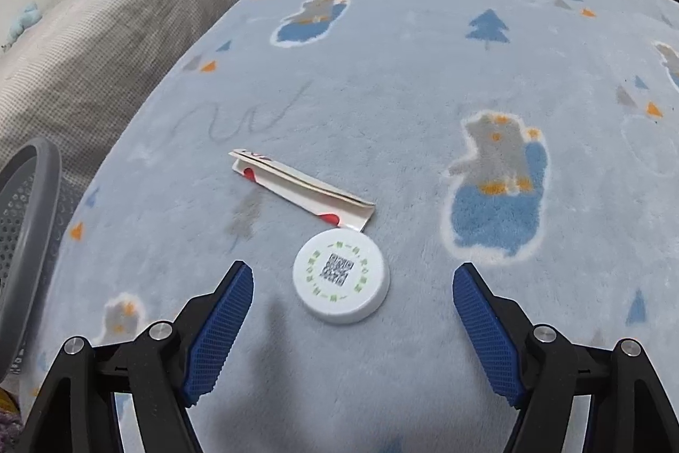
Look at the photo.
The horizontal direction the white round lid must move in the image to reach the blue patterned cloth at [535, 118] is right.
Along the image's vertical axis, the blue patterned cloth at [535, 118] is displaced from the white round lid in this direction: up.
